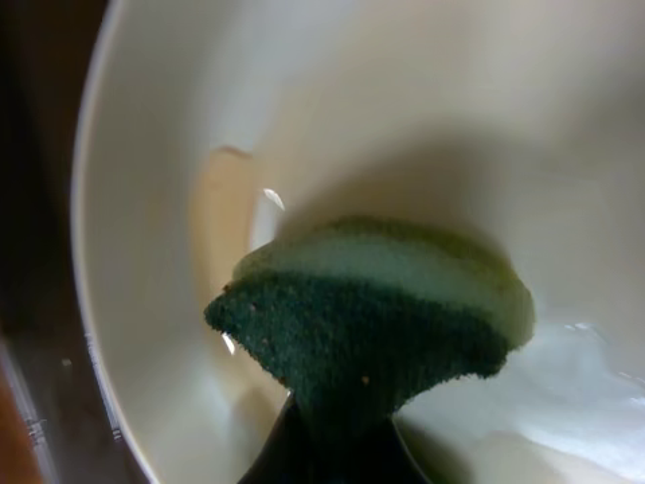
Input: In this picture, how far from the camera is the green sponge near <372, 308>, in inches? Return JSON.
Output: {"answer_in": 2.8}
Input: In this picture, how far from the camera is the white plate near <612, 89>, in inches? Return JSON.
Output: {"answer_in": 2.7}
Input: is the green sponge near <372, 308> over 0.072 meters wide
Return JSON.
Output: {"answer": false}
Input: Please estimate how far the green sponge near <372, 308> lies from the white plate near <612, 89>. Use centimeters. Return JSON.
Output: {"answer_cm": 5.1}
